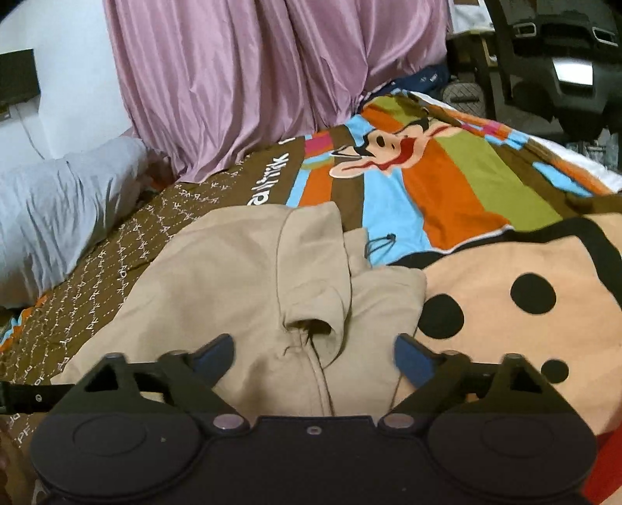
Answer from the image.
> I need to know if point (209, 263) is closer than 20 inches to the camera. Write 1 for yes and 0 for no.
1
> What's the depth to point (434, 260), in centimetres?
25.1
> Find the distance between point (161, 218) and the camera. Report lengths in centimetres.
73.0
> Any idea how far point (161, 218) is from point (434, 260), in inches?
28.8
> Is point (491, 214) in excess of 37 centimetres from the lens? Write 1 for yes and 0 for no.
0
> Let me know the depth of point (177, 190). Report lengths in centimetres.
92.7
